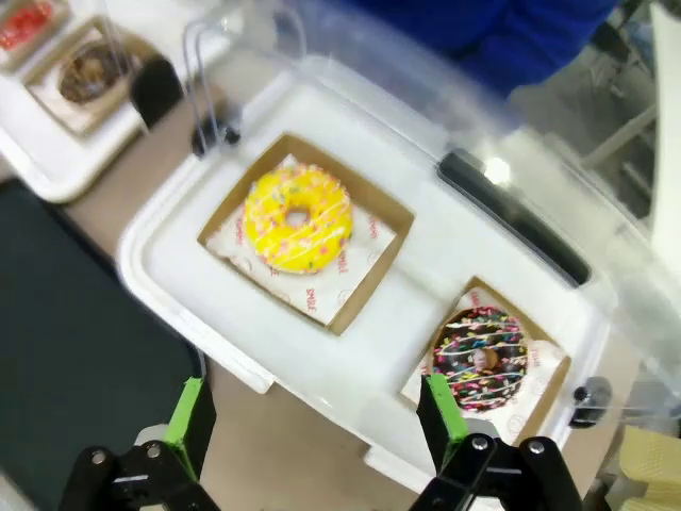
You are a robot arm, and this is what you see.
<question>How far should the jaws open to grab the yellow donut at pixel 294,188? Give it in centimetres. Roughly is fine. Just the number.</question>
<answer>9</answer>
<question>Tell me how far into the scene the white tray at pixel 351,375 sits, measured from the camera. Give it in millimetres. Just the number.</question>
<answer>324</answer>
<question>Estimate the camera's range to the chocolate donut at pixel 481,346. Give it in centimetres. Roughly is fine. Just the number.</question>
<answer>31</answer>
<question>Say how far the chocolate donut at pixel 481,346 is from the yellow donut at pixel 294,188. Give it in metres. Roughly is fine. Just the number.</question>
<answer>0.21</answer>
